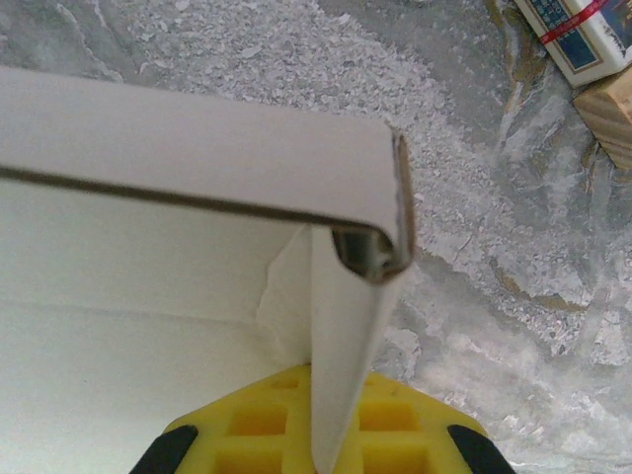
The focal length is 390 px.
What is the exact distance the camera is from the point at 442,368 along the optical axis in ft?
0.426

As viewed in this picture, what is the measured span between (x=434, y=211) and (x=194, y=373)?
0.094 metres

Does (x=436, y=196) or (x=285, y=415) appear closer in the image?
(x=285, y=415)

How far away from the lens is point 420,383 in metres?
0.130

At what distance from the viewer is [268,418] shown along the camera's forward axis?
0.072 meters

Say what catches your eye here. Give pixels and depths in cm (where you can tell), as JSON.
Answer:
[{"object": "small printed packet", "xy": [578, 35], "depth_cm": 10.7}, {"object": "thin upright wall", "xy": [346, 346]}, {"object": "tan block", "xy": [612, 118], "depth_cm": 11.5}]

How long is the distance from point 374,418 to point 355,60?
0.098 meters

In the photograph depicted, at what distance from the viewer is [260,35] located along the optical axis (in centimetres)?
11.3

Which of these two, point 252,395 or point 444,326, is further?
point 444,326

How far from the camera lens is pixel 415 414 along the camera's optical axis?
6.7 centimetres

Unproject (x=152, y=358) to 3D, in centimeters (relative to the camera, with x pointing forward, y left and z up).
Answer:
(12.2, 5.2, -3.9)

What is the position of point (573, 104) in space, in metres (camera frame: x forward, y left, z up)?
(0.123, -0.083, 0.043)

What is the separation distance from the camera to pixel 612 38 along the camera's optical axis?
10.3 cm

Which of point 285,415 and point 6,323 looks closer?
point 285,415

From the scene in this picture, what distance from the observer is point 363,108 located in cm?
11.8

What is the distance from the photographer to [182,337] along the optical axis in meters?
0.120

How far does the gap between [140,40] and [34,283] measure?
0.255 ft
